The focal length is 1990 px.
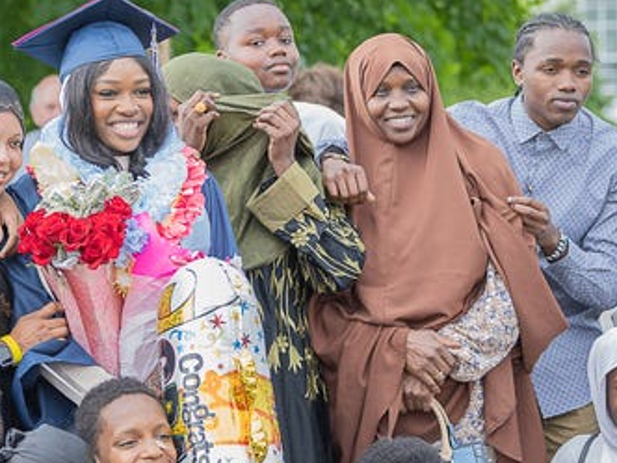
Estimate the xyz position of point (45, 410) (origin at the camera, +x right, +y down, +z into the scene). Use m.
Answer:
(-0.84, 0.57, 6.33)

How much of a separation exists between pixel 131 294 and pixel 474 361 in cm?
127

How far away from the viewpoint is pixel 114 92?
6422mm

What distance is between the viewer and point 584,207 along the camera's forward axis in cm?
745

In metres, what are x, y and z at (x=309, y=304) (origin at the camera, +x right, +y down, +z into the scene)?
(0.00, 0.25, 7.00)

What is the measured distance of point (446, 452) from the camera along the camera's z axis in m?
6.70

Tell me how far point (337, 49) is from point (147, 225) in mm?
6683

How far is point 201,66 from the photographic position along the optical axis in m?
6.95

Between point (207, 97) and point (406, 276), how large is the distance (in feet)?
3.03

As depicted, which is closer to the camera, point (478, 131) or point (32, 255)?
point (32, 255)

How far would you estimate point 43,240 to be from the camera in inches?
240

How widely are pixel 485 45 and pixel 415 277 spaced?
7.16 meters

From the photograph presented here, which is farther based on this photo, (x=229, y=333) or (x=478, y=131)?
(x=478, y=131)

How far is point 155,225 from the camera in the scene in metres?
6.32

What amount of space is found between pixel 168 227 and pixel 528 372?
5.19 feet

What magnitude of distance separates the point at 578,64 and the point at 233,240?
181cm

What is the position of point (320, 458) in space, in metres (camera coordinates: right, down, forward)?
(0.04, 0.78, 6.81)

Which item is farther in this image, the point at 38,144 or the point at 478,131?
the point at 478,131

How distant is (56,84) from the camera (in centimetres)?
967

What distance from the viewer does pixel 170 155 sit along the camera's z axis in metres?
6.46

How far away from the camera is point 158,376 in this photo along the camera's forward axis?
20.5ft
